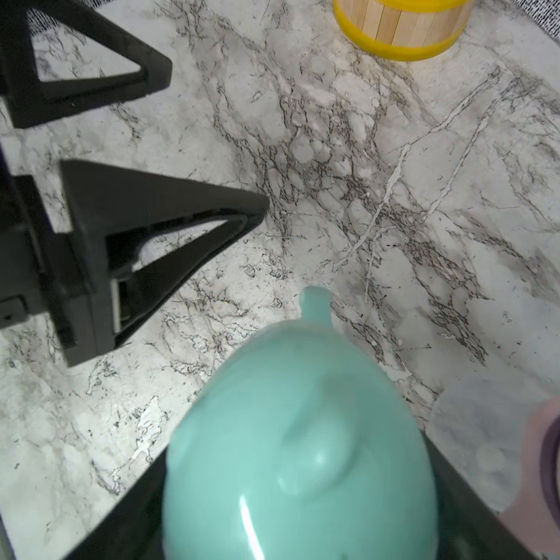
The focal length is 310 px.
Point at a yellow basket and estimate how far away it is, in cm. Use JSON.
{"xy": [403, 30], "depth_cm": 34.1}
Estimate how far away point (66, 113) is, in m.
0.15
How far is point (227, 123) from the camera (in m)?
0.34
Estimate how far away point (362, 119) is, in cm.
34.6
